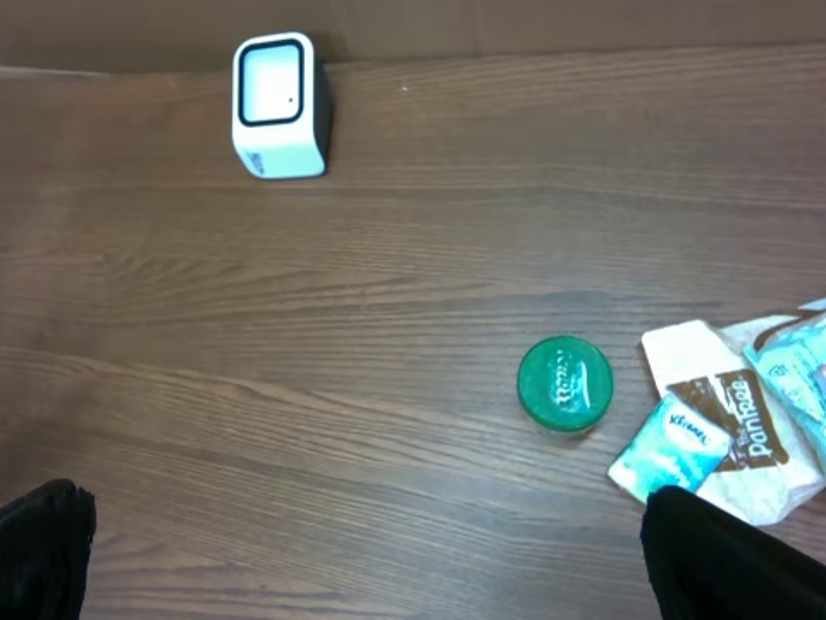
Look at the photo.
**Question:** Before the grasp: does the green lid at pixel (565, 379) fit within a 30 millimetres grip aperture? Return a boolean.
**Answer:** false

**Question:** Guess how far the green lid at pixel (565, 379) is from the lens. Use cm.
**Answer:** Maybe 39 centimetres.

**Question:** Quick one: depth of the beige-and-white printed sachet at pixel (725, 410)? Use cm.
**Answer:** Roughly 40 centimetres from the viewpoint.

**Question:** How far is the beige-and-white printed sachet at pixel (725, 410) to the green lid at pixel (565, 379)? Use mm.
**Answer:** Close to 126 millimetres.

